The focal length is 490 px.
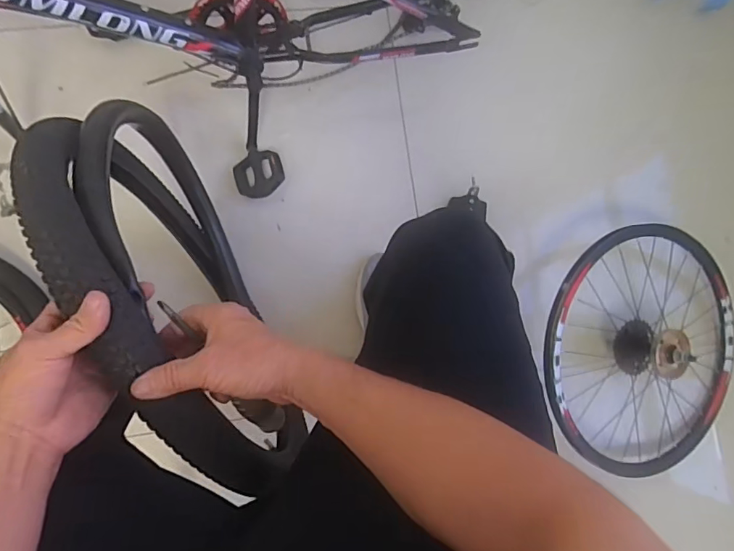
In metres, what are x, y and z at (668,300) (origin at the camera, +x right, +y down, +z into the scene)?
(0.553, 0.045, 0.866)

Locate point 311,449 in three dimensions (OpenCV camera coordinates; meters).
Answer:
(-0.059, 0.188, 0.531)

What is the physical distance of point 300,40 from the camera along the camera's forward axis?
0.883 metres

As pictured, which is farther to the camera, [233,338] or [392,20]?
[392,20]

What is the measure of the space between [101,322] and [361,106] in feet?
2.377

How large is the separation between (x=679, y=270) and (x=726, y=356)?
216mm

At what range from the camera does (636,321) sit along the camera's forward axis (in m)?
0.874

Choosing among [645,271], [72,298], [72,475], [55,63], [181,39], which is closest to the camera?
[72,298]

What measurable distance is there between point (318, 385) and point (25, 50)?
992 mm

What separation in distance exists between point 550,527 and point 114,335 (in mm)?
351

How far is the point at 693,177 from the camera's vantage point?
108.5cm

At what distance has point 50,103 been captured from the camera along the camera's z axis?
93.3 centimetres

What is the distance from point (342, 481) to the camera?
1.672ft

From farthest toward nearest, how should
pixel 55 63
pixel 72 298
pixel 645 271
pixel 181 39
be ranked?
pixel 55 63 > pixel 645 271 > pixel 181 39 > pixel 72 298

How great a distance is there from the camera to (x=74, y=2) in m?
0.679

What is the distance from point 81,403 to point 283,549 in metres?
0.242

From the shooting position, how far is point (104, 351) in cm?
40.5

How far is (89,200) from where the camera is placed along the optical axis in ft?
1.501

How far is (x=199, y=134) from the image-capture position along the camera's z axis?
0.983 metres

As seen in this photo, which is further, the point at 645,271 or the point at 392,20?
the point at 392,20

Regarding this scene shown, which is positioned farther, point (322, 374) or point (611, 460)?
point (611, 460)

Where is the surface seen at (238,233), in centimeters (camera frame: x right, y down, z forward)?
(-25.6, -8.5, 99.4)

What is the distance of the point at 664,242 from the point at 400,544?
714mm
